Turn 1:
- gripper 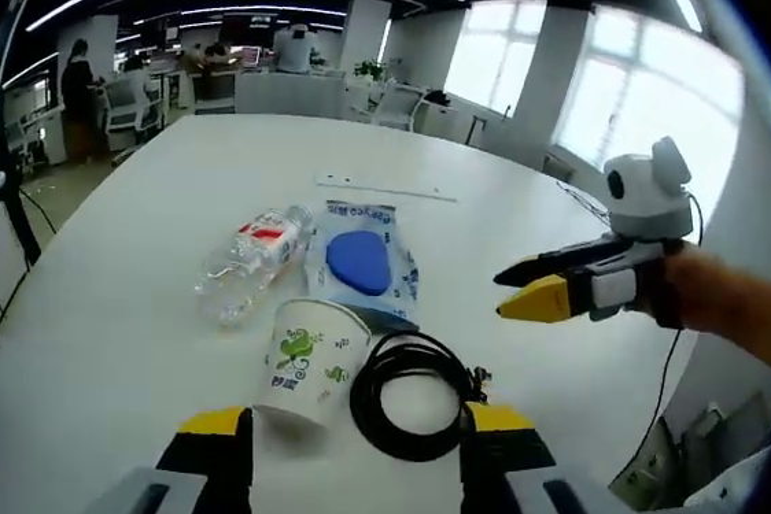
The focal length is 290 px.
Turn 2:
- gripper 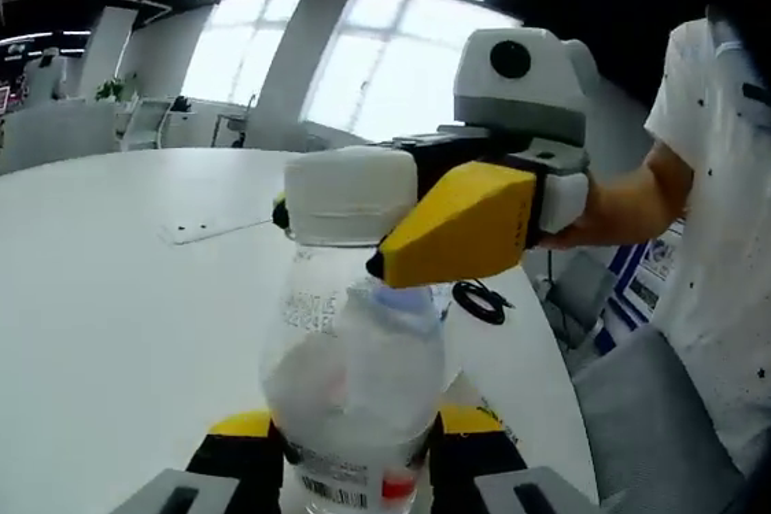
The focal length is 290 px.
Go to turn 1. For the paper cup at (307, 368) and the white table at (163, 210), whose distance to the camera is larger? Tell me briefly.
The white table sits farther back.
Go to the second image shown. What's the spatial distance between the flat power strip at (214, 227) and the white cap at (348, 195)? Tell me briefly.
Just about 38 cm.
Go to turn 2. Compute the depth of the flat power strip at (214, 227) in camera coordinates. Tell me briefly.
That's 38 cm.
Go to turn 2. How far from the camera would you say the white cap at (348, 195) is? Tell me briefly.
6 cm or so.
